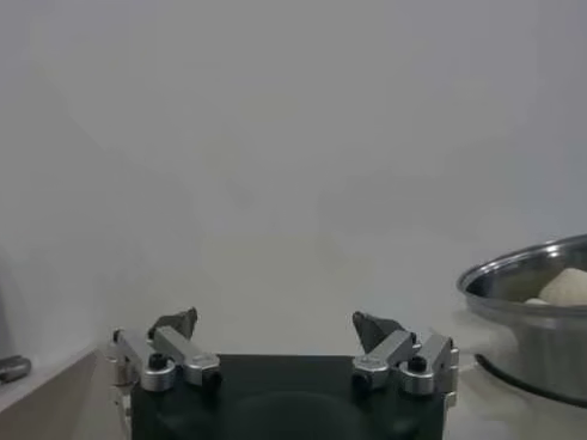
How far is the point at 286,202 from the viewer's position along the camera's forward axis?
0.715 meters

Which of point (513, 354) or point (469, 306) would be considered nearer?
point (513, 354)

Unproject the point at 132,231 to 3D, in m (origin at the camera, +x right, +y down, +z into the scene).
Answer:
(-0.308, 0.022, 0.725)

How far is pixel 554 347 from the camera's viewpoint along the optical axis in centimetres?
30.7

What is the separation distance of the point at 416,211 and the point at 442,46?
28.7cm

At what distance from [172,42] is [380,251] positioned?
1.755ft

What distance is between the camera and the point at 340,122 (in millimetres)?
707

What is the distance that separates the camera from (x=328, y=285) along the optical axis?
2.356 ft

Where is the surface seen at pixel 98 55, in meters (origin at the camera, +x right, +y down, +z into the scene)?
(-0.366, -0.308, 0.707)

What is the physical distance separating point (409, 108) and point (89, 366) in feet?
2.544

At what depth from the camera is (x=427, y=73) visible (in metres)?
0.700

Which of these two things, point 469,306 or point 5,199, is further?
point 5,199

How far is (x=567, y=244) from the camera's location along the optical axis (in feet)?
1.657

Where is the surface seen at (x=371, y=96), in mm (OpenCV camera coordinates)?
(134, -217, 703)

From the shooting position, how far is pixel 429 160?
0.704 meters

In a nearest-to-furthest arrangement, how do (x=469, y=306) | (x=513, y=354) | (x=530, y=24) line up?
(x=513, y=354), (x=469, y=306), (x=530, y=24)

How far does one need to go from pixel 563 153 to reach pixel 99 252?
846 millimetres

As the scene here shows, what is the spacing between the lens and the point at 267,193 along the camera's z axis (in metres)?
0.715

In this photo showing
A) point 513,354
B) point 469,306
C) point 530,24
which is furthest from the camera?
point 530,24

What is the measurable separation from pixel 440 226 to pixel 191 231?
44.5 cm

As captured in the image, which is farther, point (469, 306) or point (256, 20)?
point (256, 20)

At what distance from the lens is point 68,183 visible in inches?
28.50

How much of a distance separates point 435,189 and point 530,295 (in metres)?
0.262
